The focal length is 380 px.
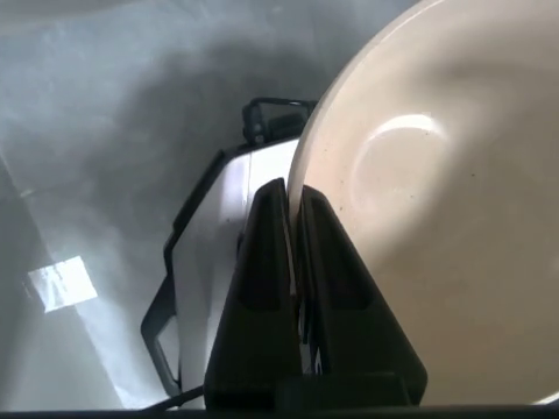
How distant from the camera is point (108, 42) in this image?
582mm

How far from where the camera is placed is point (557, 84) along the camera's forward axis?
5.56 inches

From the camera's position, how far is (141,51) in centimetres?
59.7

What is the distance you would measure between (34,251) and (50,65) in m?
0.311

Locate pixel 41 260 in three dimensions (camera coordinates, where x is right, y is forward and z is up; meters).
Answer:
(-0.421, 0.646, -0.090)

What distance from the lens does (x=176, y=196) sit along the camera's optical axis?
2.278 feet

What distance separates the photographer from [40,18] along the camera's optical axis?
520mm

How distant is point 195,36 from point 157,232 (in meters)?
0.354

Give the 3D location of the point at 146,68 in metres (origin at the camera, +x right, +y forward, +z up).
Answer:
(-0.217, 0.606, 0.230)

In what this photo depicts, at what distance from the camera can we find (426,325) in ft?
0.511

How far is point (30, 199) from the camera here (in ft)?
2.079

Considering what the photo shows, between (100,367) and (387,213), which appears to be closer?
(387,213)

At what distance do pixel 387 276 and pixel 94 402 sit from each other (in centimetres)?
75.0

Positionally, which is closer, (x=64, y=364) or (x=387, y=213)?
(x=387, y=213)

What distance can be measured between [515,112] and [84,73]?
2.034 feet

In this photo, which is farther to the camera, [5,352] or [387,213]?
[5,352]

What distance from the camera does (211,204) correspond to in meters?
0.478

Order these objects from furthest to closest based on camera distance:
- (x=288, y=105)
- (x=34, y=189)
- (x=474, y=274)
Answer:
(x=34, y=189)
(x=288, y=105)
(x=474, y=274)

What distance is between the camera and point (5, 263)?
0.539 m

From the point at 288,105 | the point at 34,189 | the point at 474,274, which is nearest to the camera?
the point at 474,274

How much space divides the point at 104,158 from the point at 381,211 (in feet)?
1.950

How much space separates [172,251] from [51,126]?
315 mm

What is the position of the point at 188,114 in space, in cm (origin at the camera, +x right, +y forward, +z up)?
(-15.8, 64.8, 16.3)
